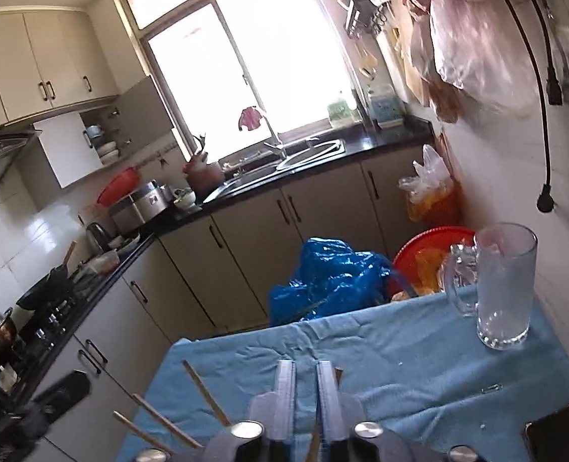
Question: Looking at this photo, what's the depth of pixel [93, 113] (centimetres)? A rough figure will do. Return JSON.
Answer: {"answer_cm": 172}

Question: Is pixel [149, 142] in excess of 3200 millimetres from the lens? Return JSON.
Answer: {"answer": false}

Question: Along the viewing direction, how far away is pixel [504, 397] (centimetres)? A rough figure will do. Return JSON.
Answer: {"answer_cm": 25}

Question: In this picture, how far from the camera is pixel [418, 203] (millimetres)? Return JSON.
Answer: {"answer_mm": 1044}

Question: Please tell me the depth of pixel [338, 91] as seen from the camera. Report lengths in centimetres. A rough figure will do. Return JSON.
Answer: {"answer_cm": 170}

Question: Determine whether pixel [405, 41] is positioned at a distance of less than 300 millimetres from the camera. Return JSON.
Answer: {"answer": false}

